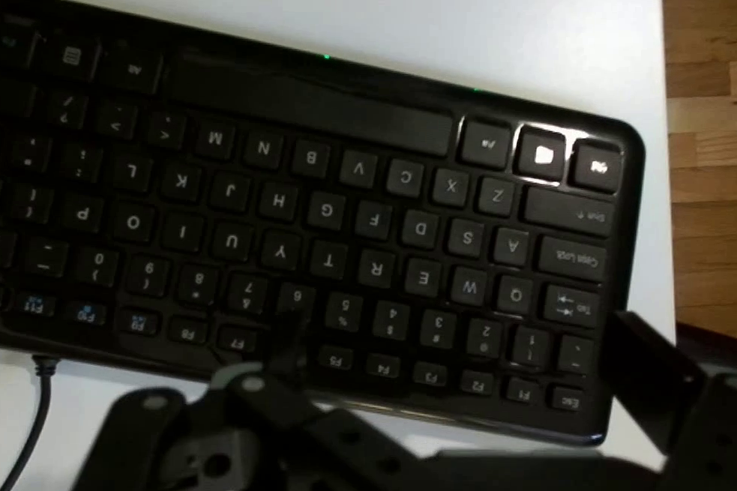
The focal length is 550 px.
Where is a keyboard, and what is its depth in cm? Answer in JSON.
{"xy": [154, 182], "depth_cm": 21.3}
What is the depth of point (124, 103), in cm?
21.2
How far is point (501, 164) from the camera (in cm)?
22.1
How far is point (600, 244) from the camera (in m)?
0.224
